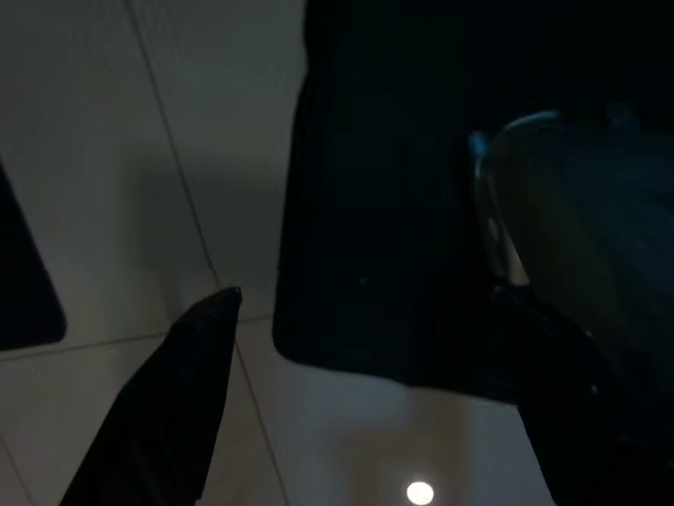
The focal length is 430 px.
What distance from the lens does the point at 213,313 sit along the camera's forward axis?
91 mm

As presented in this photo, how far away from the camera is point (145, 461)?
0.214 feet
